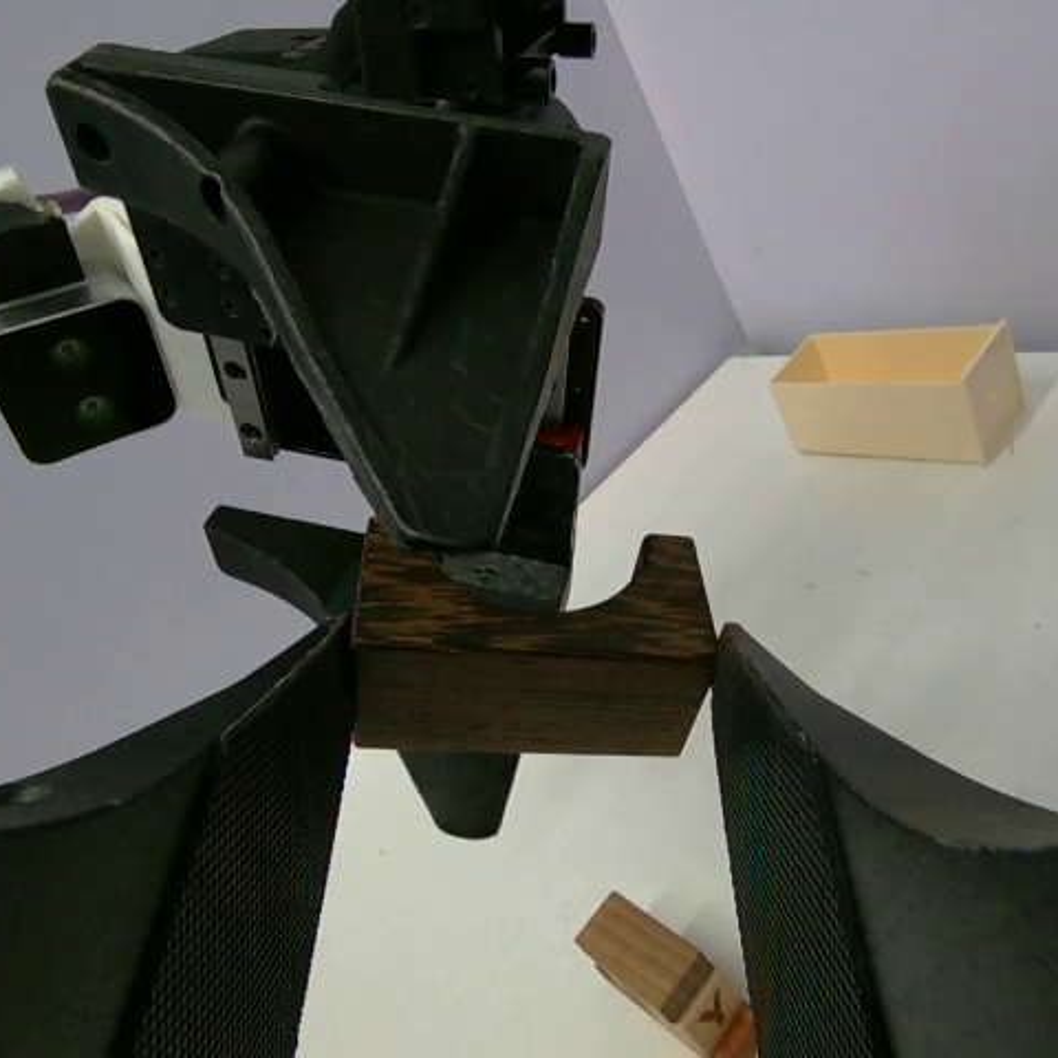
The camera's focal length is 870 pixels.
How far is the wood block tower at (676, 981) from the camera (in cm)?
36.2
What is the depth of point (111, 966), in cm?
6.8
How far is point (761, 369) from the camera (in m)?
0.889
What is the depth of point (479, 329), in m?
0.137
